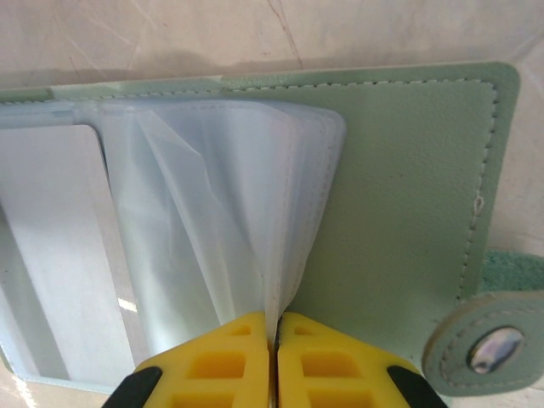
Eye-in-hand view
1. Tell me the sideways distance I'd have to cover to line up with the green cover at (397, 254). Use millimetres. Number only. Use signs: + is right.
30
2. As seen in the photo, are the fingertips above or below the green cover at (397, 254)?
below
